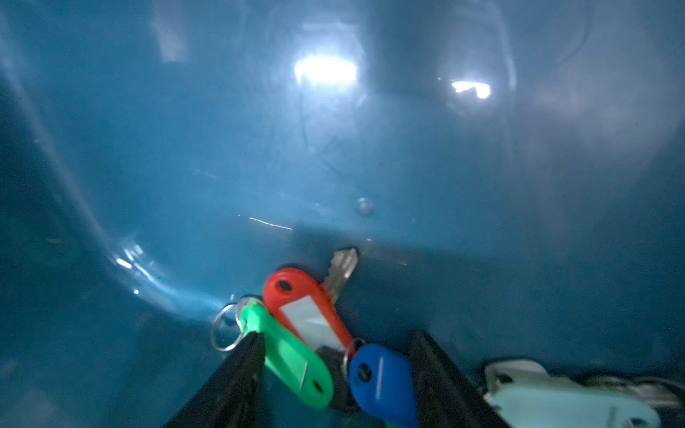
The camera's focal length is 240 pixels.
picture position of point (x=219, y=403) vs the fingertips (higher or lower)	Lower
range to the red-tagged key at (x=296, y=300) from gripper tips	2.5cm
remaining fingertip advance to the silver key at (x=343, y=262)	0.8cm
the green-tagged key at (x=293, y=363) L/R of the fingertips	Left
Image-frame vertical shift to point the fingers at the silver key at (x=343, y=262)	Up
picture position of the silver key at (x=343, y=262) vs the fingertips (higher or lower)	Higher
